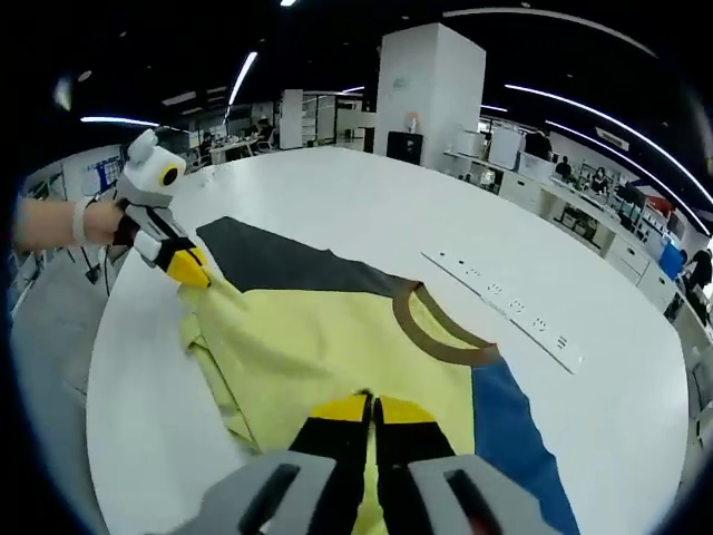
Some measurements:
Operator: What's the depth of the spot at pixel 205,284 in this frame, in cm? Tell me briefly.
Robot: Along the camera's viewing axis, the spot at pixel 205,284 is 19.7 centimeters out.
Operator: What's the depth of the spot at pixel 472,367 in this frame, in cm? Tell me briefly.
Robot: Along the camera's viewing axis, the spot at pixel 472,367 is 19.8 centimeters out.
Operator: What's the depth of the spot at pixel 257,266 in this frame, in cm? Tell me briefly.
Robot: Along the camera's viewing axis, the spot at pixel 257,266 is 31.4 centimeters out.
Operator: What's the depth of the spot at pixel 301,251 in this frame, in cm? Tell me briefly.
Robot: Along the camera's viewing axis, the spot at pixel 301,251 is 34.9 centimeters out.
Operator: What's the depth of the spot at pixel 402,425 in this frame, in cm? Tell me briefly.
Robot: Along the camera's viewing axis, the spot at pixel 402,425 is 8.0 centimeters out.
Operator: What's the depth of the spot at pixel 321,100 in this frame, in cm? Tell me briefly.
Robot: Along the camera's viewing axis, the spot at pixel 321,100 is 469.4 centimeters out.
